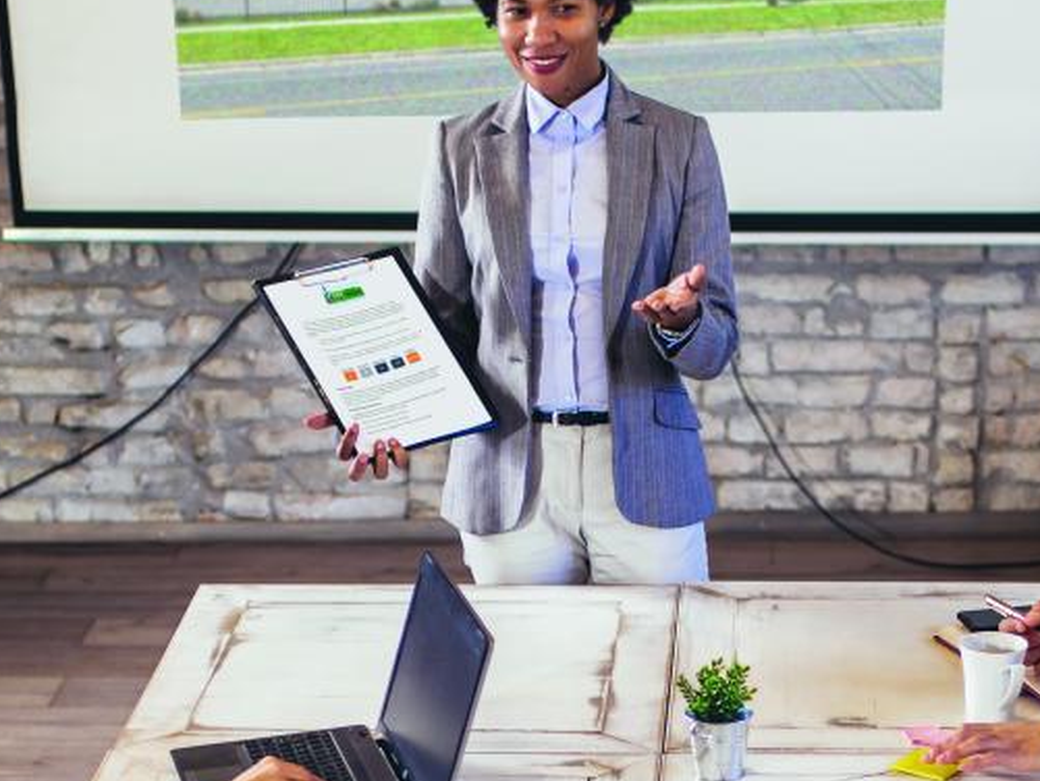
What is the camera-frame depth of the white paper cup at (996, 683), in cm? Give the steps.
Edges: (992, 631), (992, 723)
Physical span across the line of sight ~ 11.5 cm
Span in pixels = 723 - 631 = 92 px
Focal length ~ 2130 px
Distance = focal length * physical span / span in pixels = 2130 * 11.5 / 92 = 266.2 cm
